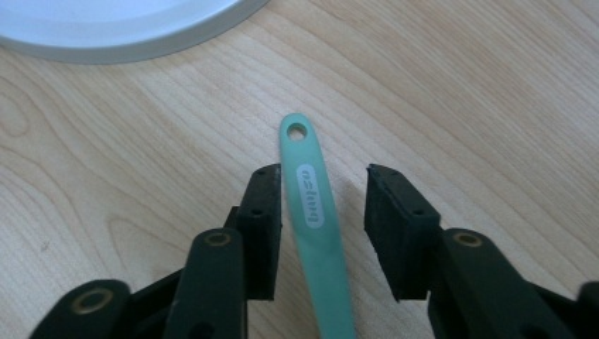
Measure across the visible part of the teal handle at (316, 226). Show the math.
Physical span ~ 1.7 cm
Edges: (295, 231), (338, 222)
Span in pixels = sqrt((338 - 295)**2 + (231 - 222)**2) = 44 px
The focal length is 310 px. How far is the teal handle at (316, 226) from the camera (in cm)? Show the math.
Depth = focal length * physical span / span in pixels = 310 * 1.7 / 44 = 12.0 cm
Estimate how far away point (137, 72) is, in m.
0.134
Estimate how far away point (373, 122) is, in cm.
13.2
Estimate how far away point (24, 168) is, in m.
0.124
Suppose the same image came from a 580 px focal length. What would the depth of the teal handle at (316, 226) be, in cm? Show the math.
Depth = focal length * physical span / span in pixels = 580 * 1.7 / 44 = 22.4 cm
